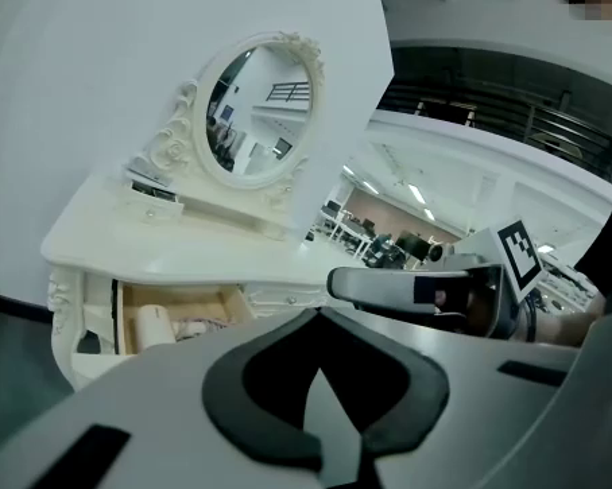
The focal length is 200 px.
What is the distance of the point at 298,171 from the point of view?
3.180ft

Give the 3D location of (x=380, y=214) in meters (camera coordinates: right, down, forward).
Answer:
(2.025, -0.770, 5.259)

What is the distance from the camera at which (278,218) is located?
3.135 ft

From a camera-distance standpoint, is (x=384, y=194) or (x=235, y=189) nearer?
(x=235, y=189)

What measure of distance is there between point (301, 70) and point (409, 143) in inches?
103.81

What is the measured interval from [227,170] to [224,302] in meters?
0.510

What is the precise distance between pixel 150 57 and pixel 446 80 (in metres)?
5.595

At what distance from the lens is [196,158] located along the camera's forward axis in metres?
0.652

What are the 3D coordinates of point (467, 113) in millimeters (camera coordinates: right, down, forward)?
(2521, -1938, 2223)

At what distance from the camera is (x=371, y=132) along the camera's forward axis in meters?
3.064

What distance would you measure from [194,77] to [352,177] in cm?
515.1

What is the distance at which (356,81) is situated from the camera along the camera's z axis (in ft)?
2.809

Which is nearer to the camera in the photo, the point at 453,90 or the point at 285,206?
the point at 285,206

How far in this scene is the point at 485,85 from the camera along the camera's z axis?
267.4 centimetres

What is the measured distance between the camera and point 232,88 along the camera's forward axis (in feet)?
1.953

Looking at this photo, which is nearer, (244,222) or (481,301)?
(481,301)

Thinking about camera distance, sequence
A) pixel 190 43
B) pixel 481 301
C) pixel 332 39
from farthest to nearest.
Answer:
pixel 332 39 > pixel 190 43 > pixel 481 301

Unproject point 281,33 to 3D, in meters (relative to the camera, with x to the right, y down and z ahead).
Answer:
(-0.103, -0.779, 0.513)

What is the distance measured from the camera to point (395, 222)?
5149 mm

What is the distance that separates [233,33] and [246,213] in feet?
2.254

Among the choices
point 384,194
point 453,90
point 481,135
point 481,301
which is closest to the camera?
point 481,301

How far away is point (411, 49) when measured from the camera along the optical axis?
2.960 m

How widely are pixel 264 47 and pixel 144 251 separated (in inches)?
31.53
